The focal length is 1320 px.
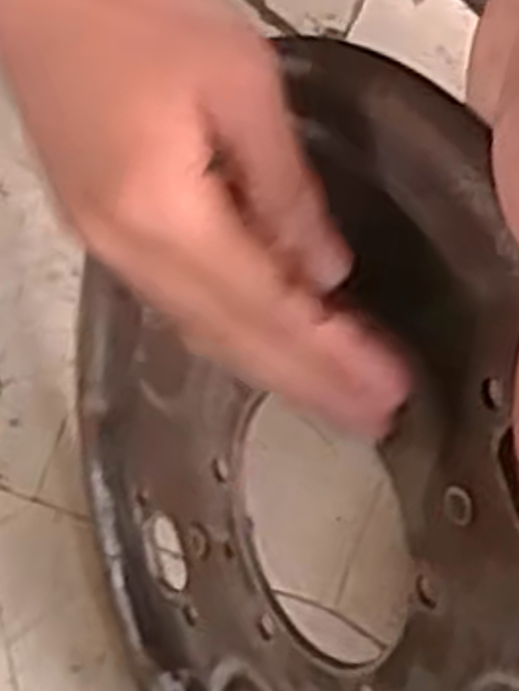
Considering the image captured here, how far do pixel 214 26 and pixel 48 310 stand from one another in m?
0.28

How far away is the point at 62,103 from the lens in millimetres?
345

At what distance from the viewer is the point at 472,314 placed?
35.6 centimetres

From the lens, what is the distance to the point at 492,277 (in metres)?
0.33

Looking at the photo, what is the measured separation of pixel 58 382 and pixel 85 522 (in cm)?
6.3

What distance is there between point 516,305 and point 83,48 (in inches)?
5.04

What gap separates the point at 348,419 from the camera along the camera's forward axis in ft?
1.23

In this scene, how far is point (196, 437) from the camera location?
48.7 centimetres

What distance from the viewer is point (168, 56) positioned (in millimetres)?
338

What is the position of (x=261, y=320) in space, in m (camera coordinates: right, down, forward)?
(0.001, -0.007, 0.347)

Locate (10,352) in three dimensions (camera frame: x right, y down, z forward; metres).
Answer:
(-0.110, 0.003, 0.593)

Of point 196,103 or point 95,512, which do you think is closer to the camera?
point 196,103

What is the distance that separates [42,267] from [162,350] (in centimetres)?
11.8

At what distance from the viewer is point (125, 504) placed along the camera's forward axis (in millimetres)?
547

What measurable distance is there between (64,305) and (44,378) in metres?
0.03

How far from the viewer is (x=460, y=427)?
363 millimetres

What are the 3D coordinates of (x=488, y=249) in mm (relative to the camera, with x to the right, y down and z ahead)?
(57, -24, 326)

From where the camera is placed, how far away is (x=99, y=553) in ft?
1.87

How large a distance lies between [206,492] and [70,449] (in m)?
0.11
